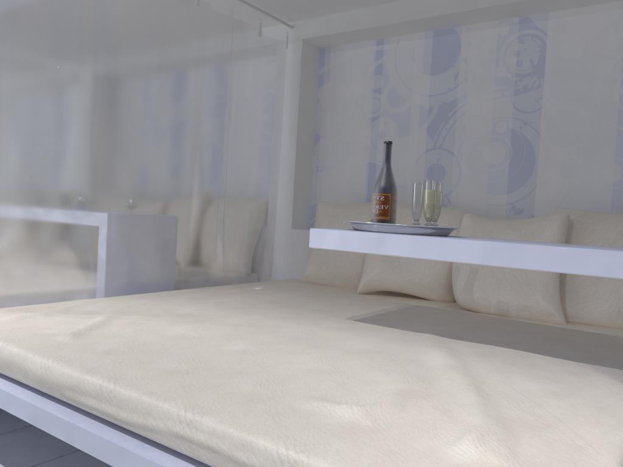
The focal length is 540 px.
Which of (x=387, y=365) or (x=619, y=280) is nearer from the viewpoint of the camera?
(x=387, y=365)

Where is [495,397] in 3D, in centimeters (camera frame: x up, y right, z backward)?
(-37, 41, -121)

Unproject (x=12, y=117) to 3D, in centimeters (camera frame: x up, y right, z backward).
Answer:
(44, -114, -205)

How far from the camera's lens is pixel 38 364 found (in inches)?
52.7

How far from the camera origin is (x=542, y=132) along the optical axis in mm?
2729

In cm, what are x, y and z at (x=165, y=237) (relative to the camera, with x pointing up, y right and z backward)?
(-2, -73, -270)

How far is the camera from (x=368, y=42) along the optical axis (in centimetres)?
331

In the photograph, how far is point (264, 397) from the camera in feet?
3.77

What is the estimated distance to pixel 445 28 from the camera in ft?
9.91

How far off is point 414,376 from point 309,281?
180cm

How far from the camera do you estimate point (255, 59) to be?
124 inches

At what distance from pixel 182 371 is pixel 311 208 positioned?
233 cm

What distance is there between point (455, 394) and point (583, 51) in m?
2.14

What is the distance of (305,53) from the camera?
3385 millimetres

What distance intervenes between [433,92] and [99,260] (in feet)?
6.54

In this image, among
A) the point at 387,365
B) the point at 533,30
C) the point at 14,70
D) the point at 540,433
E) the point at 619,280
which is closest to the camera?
the point at 540,433

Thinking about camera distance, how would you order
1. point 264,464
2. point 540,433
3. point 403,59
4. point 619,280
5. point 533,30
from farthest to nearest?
point 403,59
point 533,30
point 619,280
point 540,433
point 264,464

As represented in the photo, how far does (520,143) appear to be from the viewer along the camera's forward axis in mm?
2791

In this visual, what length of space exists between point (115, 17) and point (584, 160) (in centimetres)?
228

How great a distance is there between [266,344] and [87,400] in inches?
21.1

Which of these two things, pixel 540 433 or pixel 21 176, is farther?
pixel 21 176

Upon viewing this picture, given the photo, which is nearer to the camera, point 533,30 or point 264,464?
point 264,464

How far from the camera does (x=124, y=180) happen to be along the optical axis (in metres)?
2.47
